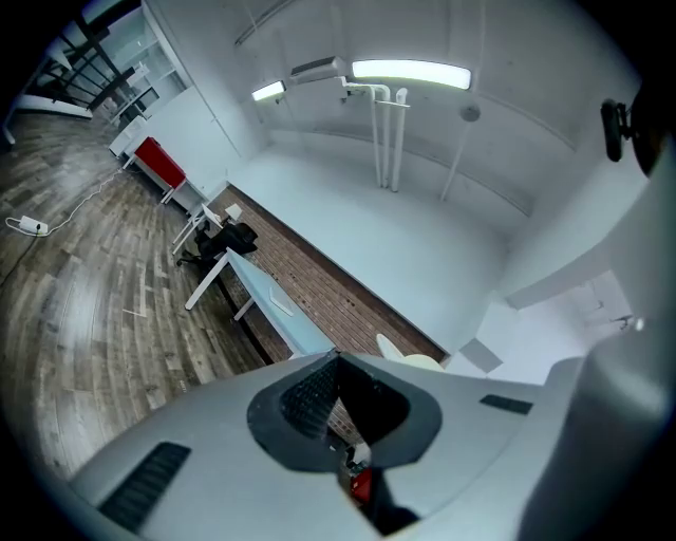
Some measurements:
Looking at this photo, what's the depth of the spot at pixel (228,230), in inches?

66.0 inches.

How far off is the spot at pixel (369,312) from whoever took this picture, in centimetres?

168.7 centimetres.

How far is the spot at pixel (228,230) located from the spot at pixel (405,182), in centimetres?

256.8 centimetres.

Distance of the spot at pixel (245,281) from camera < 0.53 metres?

Nope.

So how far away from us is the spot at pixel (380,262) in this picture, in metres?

1.742 metres.

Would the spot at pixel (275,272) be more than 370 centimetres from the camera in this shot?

Nope.

